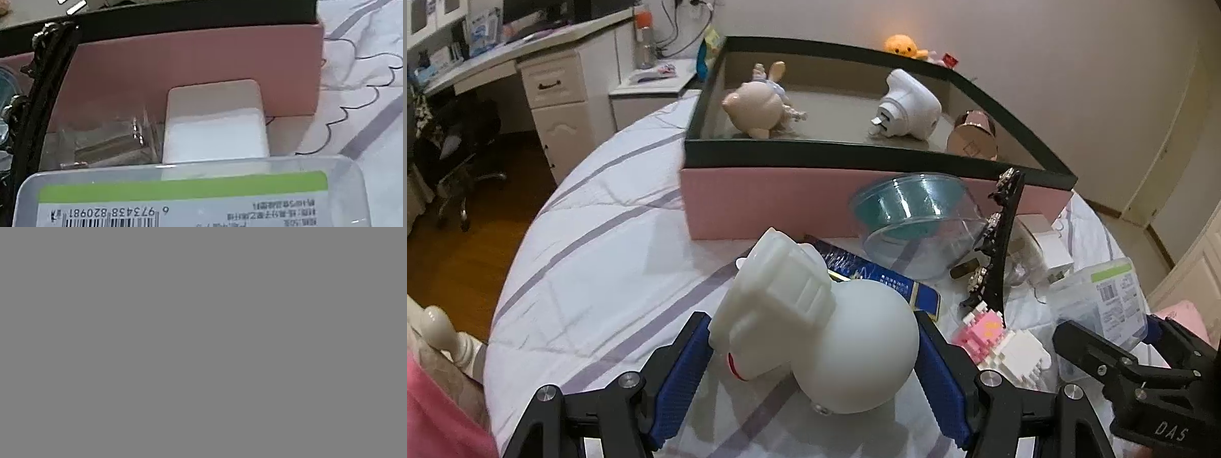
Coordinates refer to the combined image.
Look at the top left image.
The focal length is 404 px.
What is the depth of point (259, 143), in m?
0.142
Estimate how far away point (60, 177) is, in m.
0.099
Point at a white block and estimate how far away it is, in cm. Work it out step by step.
Position in the image: (216, 122)
Edges: (165, 124), (264, 117)
Apparent size = sqrt((264 - 165)^2 + (124 - 117)^2) = 99 px
Real size: about 3.8 cm
Distance from the camera = focal length * real size / apparent size = 404 * 3.8 / 99 = 15.5 cm
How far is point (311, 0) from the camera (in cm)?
14.0
